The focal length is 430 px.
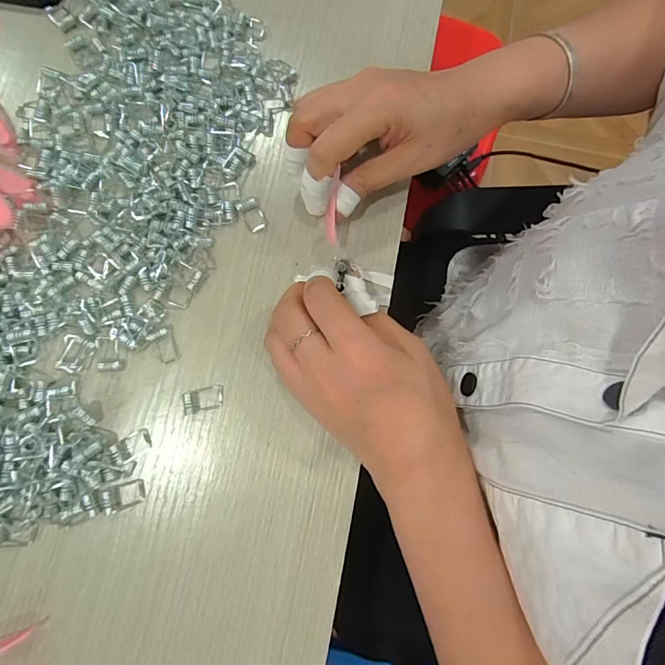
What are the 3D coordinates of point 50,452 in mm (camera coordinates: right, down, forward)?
(-168, 68, 259)

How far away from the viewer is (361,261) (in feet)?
0.92

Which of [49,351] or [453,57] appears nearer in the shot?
[49,351]

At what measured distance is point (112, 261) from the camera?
267 mm

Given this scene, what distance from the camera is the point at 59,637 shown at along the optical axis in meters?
0.27

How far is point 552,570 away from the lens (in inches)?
7.18

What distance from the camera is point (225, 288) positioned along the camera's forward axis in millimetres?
276

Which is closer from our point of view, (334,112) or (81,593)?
(334,112)

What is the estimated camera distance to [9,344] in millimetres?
261

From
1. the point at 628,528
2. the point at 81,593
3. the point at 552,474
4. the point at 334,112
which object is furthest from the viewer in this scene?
the point at 81,593

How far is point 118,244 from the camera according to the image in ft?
0.88

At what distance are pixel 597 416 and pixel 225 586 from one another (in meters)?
0.22

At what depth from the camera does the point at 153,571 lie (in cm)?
26.6

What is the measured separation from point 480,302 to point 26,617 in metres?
0.33

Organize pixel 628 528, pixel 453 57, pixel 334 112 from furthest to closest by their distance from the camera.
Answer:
pixel 453 57 > pixel 334 112 > pixel 628 528

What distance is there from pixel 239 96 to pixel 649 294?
0.27 m

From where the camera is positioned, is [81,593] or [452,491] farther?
[81,593]

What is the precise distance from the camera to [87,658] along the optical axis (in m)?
0.27

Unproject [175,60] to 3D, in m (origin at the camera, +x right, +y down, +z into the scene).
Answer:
(-0.113, -0.196, 0.276)

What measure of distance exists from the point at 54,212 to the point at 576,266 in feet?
1.03

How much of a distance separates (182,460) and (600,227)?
10.32 inches

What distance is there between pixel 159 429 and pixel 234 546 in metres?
0.08

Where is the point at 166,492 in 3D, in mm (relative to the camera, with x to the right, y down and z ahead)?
(-100, 93, 267)
